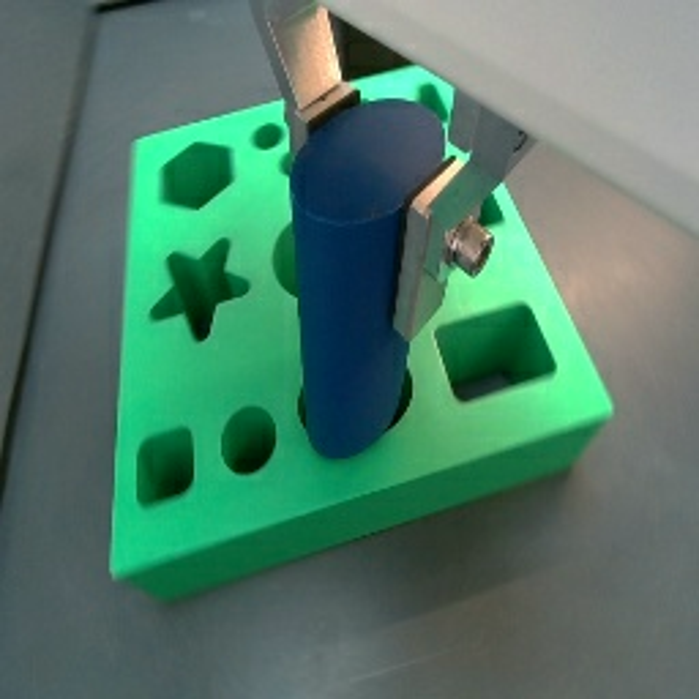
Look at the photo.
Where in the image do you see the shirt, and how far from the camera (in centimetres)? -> I can't spot any shirt.
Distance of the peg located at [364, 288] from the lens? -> 11.9cm
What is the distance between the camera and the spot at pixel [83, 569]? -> 22.8cm
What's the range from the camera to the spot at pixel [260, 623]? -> 21.1cm
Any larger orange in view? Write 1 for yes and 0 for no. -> 0
